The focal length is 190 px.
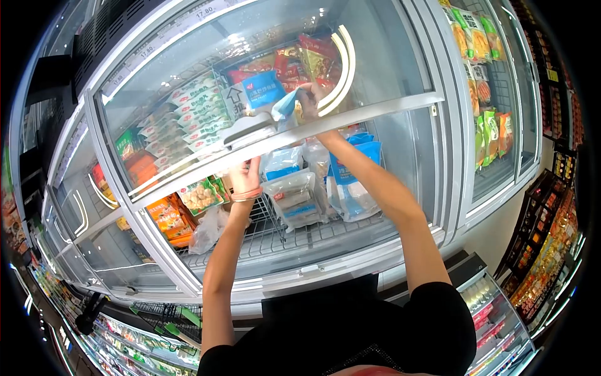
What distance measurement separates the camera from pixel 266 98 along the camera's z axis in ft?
1.89

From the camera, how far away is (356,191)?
54.5cm

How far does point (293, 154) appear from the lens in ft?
2.18

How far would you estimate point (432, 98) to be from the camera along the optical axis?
9.71 inches

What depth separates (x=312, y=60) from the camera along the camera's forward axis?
1.722 feet

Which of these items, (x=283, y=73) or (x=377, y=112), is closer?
(x=377, y=112)

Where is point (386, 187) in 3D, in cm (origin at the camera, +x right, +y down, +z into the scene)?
(15.4, 0.0, 30.6)

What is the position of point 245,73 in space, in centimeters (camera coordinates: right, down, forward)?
(-17.8, -39.6, 56.5)

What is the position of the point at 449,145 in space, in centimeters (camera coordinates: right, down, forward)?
(30.1, -8.4, 28.5)

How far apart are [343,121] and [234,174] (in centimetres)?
23.0

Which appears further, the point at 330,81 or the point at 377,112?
the point at 330,81

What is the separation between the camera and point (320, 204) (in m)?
0.67

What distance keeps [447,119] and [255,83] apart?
0.55m

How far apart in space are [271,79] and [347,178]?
15.36 inches

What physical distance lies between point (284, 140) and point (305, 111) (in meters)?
0.10

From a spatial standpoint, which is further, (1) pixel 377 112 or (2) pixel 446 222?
(2) pixel 446 222

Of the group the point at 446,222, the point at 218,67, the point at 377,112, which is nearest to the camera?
the point at 377,112

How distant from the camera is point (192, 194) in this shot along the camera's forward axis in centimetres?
71.6

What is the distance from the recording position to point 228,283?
342 millimetres

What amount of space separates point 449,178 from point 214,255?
513 millimetres

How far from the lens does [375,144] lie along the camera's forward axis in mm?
454

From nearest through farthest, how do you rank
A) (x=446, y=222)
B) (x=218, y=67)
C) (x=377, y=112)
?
(x=377, y=112), (x=446, y=222), (x=218, y=67)

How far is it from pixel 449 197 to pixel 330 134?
12.06 inches
